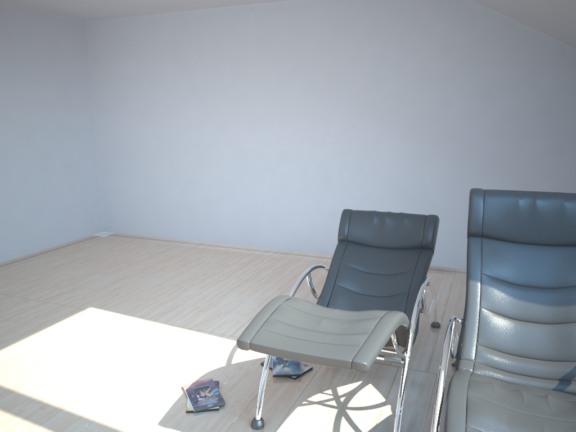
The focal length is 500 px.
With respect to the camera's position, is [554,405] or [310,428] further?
[310,428]

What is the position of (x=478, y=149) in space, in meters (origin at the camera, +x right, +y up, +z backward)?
(1.95, 0.68, -5.10)

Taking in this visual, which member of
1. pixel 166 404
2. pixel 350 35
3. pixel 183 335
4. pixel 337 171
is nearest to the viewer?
pixel 166 404

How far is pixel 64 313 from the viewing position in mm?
4385

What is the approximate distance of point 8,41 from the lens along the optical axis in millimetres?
5665

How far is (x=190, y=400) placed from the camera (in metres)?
2.99

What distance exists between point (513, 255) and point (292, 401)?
5.11 feet

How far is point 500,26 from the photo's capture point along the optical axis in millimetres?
4814

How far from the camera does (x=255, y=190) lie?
20.3 feet

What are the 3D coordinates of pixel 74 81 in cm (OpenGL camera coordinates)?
(-281, 178, -657)

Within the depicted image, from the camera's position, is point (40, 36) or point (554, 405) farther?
point (40, 36)

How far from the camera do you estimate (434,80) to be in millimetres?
5136

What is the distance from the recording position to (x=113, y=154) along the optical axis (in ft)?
22.7

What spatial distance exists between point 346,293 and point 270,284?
170 centimetres

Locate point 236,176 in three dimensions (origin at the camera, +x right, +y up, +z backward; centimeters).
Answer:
(-64, 50, -625)

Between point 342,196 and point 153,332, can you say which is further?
point 342,196

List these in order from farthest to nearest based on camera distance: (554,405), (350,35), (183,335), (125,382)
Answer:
(350,35) > (183,335) > (125,382) > (554,405)

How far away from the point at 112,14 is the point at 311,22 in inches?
102

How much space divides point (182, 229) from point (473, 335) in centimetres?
473

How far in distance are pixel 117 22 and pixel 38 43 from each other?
1.02 meters

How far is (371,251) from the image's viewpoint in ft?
12.3

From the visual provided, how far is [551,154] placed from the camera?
4.85 m

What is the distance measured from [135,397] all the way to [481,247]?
2.30 metres
